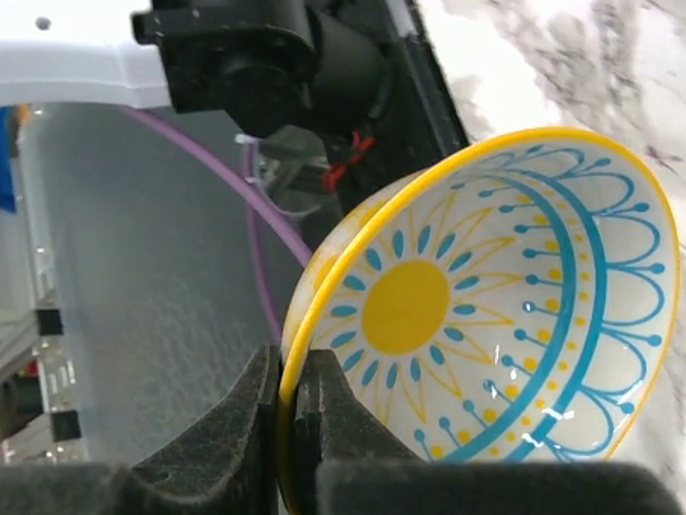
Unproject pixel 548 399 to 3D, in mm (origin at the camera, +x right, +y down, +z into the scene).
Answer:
(63, 44, 183)

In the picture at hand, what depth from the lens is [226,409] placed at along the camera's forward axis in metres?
0.099

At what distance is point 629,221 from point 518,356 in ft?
0.170

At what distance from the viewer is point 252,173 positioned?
0.428 m

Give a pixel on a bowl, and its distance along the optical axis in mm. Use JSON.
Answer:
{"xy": [485, 311], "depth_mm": 185}

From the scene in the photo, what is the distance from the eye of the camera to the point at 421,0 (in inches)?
13.47

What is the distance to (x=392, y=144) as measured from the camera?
1.131ft

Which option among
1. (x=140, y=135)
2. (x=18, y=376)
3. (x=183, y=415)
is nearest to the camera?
(x=183, y=415)

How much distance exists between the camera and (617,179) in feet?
0.504

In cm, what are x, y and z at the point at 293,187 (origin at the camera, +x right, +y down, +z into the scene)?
(-3.4, -4.7, 40.2)

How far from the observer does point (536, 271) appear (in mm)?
181

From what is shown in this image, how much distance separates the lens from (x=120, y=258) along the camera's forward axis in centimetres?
56.1

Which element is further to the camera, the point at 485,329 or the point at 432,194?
the point at 485,329

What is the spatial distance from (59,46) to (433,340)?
7.24 inches

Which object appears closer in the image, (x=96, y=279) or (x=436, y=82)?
(x=436, y=82)

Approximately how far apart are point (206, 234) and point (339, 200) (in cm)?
14.3

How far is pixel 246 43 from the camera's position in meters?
0.247

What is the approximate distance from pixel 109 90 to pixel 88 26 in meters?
0.029
